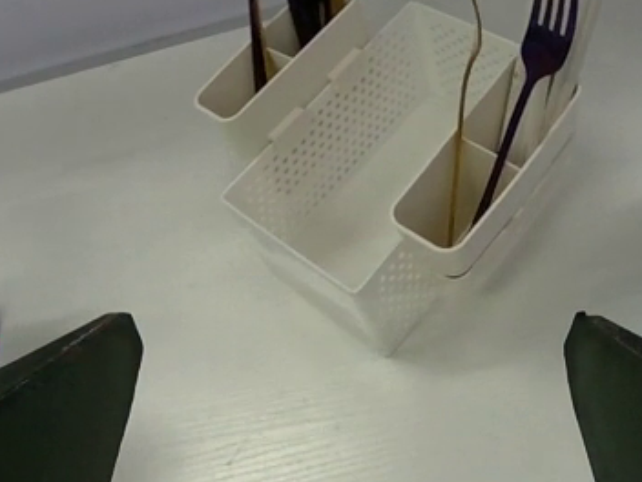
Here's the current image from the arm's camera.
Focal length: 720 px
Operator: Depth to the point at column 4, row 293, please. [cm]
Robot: 59.5 cm.
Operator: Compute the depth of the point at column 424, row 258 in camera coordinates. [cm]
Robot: 37.8 cm.
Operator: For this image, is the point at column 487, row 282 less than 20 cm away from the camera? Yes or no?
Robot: No.
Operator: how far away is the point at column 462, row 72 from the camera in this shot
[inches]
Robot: 20.6 in.
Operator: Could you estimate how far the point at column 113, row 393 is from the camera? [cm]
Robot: 13.8 cm.
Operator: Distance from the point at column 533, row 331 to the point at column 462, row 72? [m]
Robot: 0.195 m.
